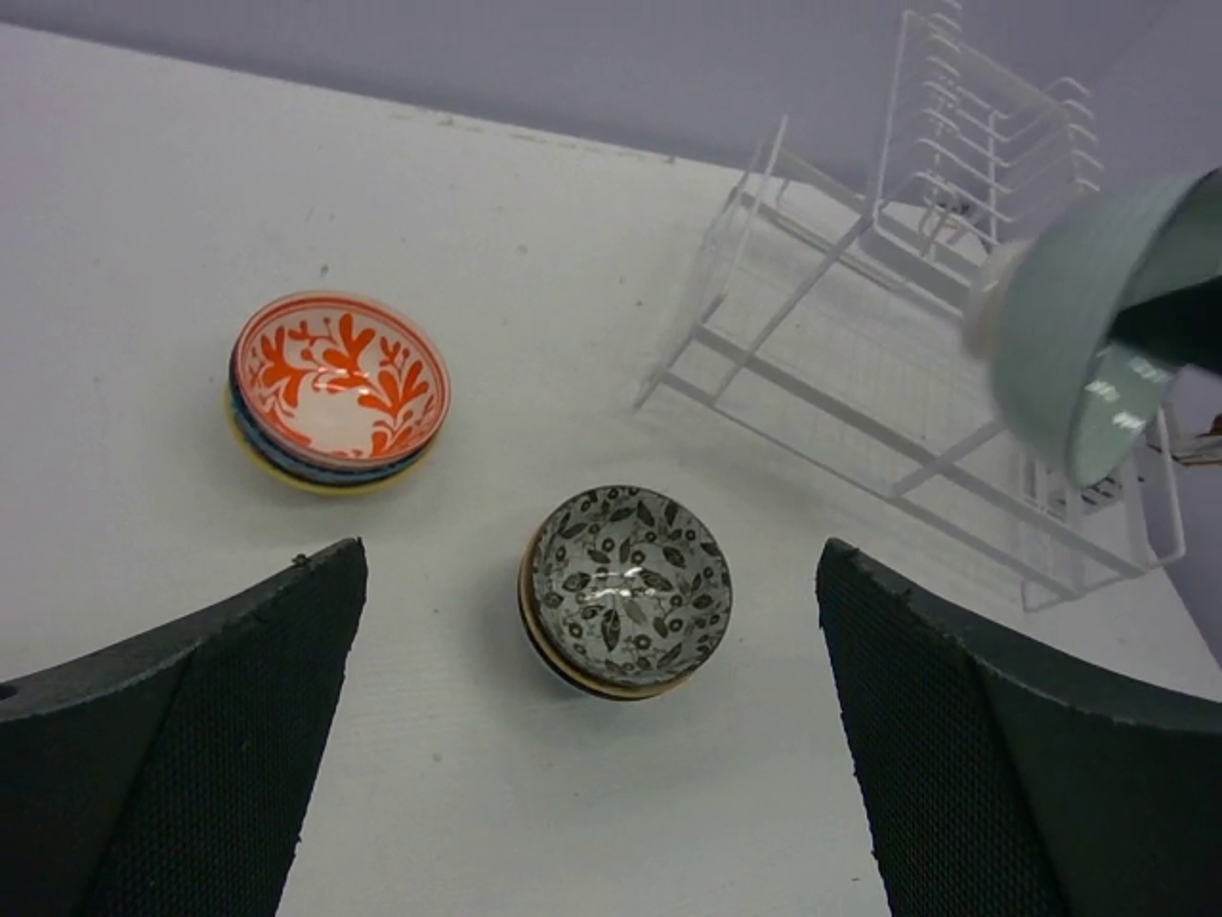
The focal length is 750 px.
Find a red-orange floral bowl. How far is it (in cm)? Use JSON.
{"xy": [340, 381], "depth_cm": 45.7}
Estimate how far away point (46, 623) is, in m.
0.368
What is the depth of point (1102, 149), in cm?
86.5
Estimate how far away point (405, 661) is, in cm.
42.7
